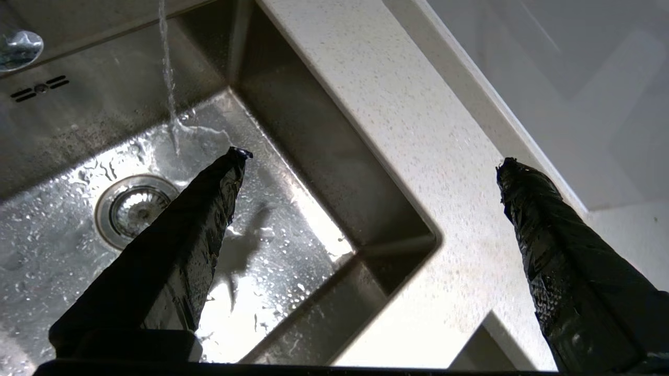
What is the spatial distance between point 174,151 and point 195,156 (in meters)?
0.033

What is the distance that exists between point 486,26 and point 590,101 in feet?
0.468

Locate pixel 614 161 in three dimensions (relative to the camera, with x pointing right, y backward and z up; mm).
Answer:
(325, -391, 36)

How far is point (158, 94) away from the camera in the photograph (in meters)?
0.470

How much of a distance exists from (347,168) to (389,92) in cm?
11.6

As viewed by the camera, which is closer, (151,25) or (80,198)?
(151,25)

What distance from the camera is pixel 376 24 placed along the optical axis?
0.472 metres

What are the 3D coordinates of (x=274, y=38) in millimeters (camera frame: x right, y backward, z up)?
(-73, -413, 187)

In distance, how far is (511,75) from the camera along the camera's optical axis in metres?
0.408

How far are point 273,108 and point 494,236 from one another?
36.4 cm

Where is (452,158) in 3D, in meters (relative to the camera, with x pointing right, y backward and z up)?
(0.160, -0.461, 0.046)

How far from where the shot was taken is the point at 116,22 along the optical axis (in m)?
0.354

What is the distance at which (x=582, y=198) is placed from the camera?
1.460 ft

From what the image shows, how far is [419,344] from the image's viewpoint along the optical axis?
0.377 m

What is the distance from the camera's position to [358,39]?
1.487 ft

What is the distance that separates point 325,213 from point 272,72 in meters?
0.247

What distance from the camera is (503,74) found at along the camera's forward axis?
41.5 cm

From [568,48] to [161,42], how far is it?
45.1cm

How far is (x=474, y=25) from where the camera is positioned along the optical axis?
402 mm

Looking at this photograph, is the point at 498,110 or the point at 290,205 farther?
the point at 290,205

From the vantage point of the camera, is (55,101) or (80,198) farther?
(80,198)
